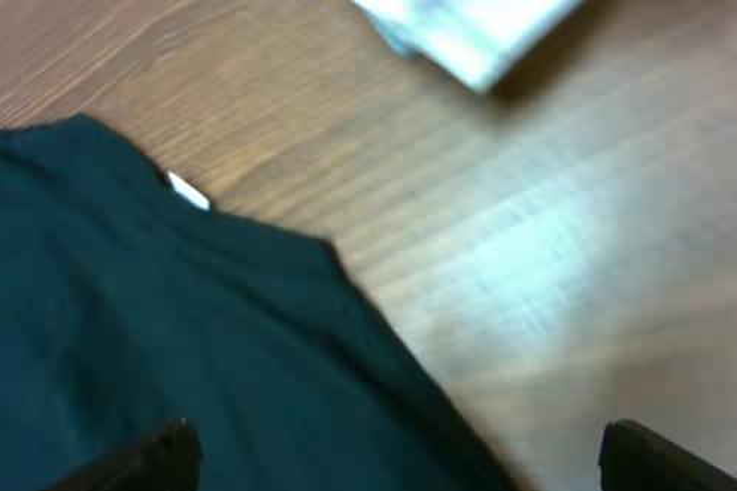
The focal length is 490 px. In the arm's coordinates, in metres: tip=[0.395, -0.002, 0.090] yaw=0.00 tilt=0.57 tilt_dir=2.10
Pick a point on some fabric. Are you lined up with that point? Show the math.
Fabric: pixel (132, 311)
Where the gripper would land: (478, 370)
Error right in the image: about -0.180 m
Error up in the image: about 0.020 m
Image right, in the arm's axes = (cos(yaw), sin(yaw)) = (cos(0.00), sin(0.00)) = (1.000, 0.000)
Image up, in the arm's axes = (-sin(yaw), cos(yaw)) = (0.000, 1.000)
Move = error right * image right + error up * image up = -0.180 * (1.000, 0.000) + 0.020 * (0.000, 1.000) = (-0.180, 0.020) m
Target = tip + move = (0.395, -0.002) + (-0.180, 0.020) = (0.215, 0.018) m
Length of the move = sqrt((-0.180)^2 + 0.020^2) = 0.181 m
Lined up (within 0.02 m)? 0.181 >= 0.02, so no
